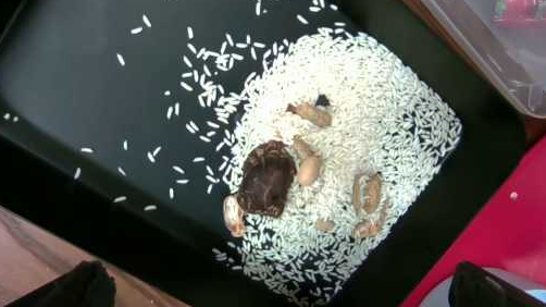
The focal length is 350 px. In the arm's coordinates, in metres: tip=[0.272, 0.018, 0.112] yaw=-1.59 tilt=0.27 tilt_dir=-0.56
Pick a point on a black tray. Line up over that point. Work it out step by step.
Black tray: pixel (19, 175)
Where the gripper would land: (254, 180)
Gap right in the picture ≈ -0.119 m
Gap up in the picture ≈ 0.005 m
Picture right, in the arm's axes = (cos(yaw), sin(yaw)) = (cos(-1.59), sin(-1.59)) = (-0.019, -1.000)
Picture up, in the arm's axes = (-sin(yaw), cos(yaw)) = (1.000, -0.019)
Move = gap right · picture right + gap up · picture up = -0.119 · (-0.019, -1.000) + 0.005 · (1.000, -0.019) = (0.007, 0.119) m
New position = tip + move = (0.272, 0.018) + (0.007, 0.119) = (0.279, 0.137) m
Distance to move = √(0.007² + 0.119²) = 0.119 m
Lined up to begin with (within 0.02 m)? 0.119 ≥ 0.02, so no
